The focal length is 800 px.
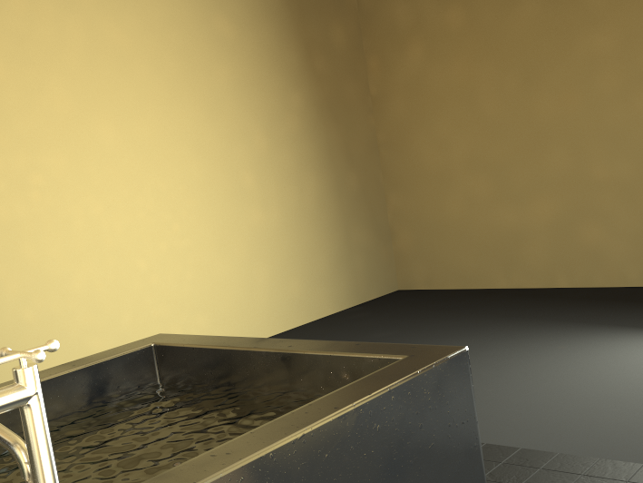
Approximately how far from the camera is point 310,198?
6.28 m

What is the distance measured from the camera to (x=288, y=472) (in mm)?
1276

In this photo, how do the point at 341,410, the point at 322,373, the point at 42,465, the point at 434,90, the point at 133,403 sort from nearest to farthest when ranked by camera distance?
the point at 42,465 < the point at 341,410 < the point at 322,373 < the point at 133,403 < the point at 434,90

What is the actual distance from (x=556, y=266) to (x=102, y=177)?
10.9 ft

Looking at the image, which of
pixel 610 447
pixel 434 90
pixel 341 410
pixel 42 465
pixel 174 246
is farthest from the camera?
pixel 434 90

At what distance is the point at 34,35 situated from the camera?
4637mm

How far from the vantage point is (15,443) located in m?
1.04

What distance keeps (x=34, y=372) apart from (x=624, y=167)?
17.1 feet

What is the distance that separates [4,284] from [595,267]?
3.97 meters

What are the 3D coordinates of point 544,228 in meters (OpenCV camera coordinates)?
(1.68, -0.10, 6.02)

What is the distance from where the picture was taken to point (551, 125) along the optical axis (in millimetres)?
5848

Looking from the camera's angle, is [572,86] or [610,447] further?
[572,86]

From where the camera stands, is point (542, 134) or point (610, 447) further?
point (542, 134)

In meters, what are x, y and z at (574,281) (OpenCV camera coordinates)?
(1.88, 0.30, 5.94)

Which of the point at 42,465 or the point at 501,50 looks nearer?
the point at 42,465

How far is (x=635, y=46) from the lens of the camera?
536cm

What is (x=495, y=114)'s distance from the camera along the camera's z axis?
6.13 metres

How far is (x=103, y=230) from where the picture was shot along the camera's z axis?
4907mm

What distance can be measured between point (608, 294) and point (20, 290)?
12.5 ft

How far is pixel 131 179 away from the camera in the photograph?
5070 mm

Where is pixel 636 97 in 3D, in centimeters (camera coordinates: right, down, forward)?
(214, -98, 541)

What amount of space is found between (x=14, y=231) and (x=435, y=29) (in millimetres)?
3589

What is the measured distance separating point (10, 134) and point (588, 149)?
150 inches
